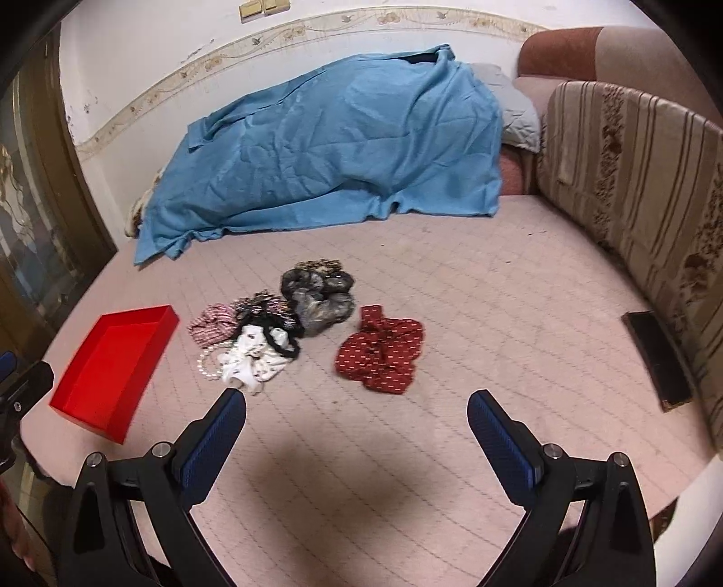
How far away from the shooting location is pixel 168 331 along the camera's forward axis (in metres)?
0.367

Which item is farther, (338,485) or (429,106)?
(429,106)

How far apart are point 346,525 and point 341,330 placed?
0.223m

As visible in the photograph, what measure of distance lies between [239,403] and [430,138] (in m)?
0.605

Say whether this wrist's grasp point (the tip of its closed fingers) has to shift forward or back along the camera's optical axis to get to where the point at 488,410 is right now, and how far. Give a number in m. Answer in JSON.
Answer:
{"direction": "back", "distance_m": 0.038}

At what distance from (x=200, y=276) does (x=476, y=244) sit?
0.521m

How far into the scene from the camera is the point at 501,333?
292 millimetres

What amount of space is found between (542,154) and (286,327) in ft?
2.237

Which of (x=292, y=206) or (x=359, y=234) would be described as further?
(x=292, y=206)

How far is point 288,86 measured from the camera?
2.093 ft

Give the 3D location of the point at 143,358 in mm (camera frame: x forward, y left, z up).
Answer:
(303, 301, -66)

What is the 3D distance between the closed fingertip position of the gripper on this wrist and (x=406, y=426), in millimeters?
134

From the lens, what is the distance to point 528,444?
0.220 feet

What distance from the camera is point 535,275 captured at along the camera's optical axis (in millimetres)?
353

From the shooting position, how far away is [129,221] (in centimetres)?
72.9

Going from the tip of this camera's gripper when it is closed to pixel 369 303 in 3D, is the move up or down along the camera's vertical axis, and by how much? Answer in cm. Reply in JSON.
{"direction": "up", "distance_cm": 4.8}

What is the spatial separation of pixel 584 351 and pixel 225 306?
472 mm

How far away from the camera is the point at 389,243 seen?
1.536 feet

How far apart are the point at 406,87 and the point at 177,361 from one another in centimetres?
67.5

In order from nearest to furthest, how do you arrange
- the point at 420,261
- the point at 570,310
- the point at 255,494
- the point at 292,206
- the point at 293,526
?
the point at 293,526 → the point at 255,494 → the point at 570,310 → the point at 420,261 → the point at 292,206

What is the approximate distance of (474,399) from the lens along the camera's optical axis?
0.339ft

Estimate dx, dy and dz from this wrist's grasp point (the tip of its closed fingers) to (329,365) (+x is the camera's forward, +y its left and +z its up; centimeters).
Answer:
(17.3, 3.2, -2.4)

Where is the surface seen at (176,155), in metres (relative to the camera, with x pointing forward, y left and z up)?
(0.692, 0.624, 0.541)

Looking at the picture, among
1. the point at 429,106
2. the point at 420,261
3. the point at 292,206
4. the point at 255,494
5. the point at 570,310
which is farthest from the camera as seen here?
the point at 292,206

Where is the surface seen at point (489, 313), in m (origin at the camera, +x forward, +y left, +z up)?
(0.318, -0.165, -0.002)

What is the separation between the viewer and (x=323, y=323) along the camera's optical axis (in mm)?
324

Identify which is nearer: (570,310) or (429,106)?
(570,310)
